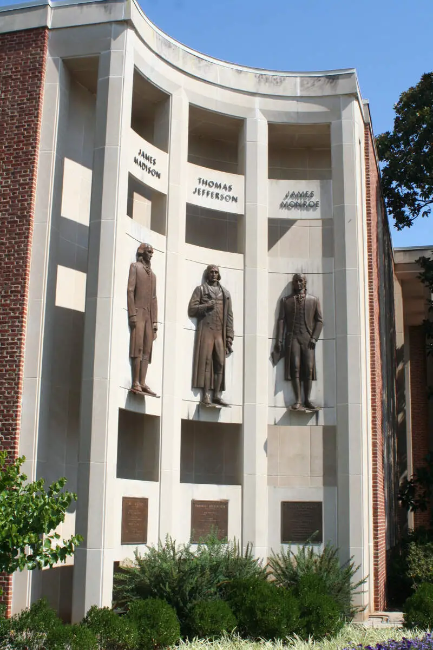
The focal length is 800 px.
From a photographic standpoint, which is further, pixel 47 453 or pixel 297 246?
pixel 297 246

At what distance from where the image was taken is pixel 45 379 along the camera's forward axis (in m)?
15.2

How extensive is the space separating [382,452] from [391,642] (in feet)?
38.1

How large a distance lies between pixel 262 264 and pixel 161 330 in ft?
10.2

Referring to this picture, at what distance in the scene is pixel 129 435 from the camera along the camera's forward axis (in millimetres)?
17766

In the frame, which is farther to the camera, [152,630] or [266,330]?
[266,330]

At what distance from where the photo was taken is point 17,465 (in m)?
10.5

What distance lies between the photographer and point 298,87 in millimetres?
19234

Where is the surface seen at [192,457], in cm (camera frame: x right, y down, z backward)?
(-56, 308, -1862)

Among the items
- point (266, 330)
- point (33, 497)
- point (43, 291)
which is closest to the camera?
point (33, 497)

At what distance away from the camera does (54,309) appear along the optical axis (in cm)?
1602

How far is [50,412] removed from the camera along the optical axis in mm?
15805

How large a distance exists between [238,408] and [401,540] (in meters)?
9.33

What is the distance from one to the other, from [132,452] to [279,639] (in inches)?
259

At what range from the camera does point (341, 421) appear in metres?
17.5

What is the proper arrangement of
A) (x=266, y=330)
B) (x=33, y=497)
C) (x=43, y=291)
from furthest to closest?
(x=266, y=330)
(x=43, y=291)
(x=33, y=497)

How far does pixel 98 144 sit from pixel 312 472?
331 inches

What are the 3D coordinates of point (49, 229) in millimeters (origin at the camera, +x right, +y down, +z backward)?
(-3267, -1864, -15641)

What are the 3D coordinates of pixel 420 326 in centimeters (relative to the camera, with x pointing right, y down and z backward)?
(897, 7, -3519)

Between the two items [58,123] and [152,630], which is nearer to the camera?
[152,630]

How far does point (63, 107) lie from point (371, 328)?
8904mm

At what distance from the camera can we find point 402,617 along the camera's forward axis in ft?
50.2

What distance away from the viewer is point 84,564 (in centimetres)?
1403
